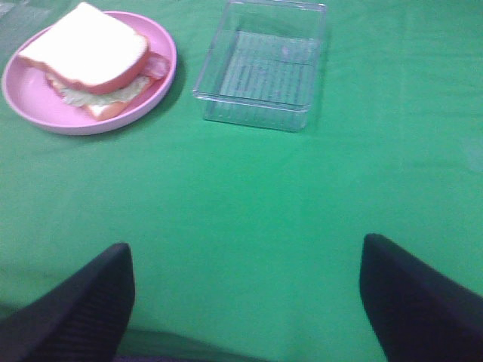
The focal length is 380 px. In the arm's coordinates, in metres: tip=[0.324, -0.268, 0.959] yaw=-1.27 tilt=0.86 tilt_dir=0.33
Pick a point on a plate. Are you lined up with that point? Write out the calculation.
Plate: at (31, 97)
Going straight down, the gripper lands at: (243, 333)
Offset right in the image: about -0.257 m
Offset up in the image: about 0.269 m
Image right, in the arm's axes = (cos(yaw), sin(yaw)) = (cos(-1.27), sin(-1.27)) = (0.296, -0.955)
Image up, in the arm's axes = (-sin(yaw), cos(yaw)) = (0.955, 0.296)
Move = offset right * image right + offset up * image up = -0.257 * (0.296, -0.955) + 0.269 * (0.955, 0.296) = (0.181, 0.325) m
Target = tip + move = (0.324, -0.268) + (0.181, 0.325) = (0.505, 0.057) m
Distance to move = sqrt(0.181^2 + 0.325^2) = 0.372 m
Lined up (within 0.02 m)? 0.372 >= 0.02, so no
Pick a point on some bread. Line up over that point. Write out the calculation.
Bread: at (93, 52)
Going straight down, the gripper lands at: (243, 333)
Offset right in the image: about -0.174 m
Offset up in the image: about 0.303 m
Image right, in the arm's axes = (cos(yaw), sin(yaw)) = (cos(-1.27), sin(-1.27)) = (0.296, -0.955)
Image up, in the arm's axes = (-sin(yaw), cos(yaw)) = (0.955, 0.296)
Move = offset right * image right + offset up * image up = -0.174 * (0.296, -0.955) + 0.303 * (0.955, 0.296) = (0.238, 0.256) m
Target = tip + move = (0.324, -0.268) + (0.238, 0.256) = (0.562, -0.012) m
Distance to move = sqrt(0.238^2 + 0.256^2) = 0.350 m
Lined up before moving (within 0.02 m)? 0.350 >= 0.02, so no
